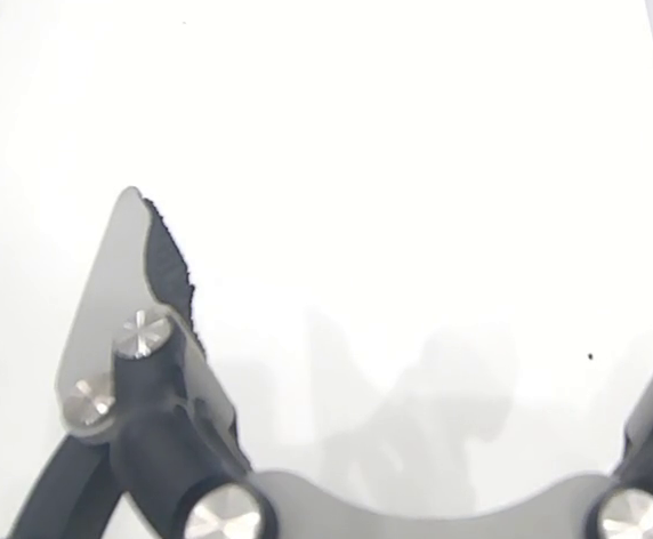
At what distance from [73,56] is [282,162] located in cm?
11.8

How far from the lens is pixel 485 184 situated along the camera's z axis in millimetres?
249

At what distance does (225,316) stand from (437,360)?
83 mm

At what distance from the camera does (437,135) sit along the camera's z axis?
0.852ft

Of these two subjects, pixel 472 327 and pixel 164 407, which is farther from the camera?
pixel 472 327

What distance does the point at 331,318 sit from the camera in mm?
225

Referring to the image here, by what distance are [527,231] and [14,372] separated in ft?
0.669

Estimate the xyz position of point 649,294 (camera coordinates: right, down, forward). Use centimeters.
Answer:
(14.2, 1.4, 22.7)

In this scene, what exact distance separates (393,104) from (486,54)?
0.224 feet

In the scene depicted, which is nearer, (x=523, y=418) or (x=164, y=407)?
(x=164, y=407)

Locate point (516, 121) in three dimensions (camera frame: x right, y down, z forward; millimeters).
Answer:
(96, -74, 264)

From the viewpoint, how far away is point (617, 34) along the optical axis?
292mm

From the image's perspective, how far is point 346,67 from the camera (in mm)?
275

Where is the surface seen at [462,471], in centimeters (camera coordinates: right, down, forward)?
(4.8, 7.1, 20.2)

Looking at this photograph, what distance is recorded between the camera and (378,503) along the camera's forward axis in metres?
0.200

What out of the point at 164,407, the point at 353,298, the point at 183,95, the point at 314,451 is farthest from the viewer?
the point at 183,95

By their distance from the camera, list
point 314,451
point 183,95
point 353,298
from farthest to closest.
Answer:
point 183,95 > point 353,298 > point 314,451

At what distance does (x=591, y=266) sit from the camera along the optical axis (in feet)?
0.762

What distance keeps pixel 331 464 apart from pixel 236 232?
0.096 metres

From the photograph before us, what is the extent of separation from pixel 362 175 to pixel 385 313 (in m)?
0.065

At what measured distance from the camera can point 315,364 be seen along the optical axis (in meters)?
0.217

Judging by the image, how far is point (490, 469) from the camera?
0.662 ft

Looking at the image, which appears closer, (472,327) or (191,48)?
(472,327)
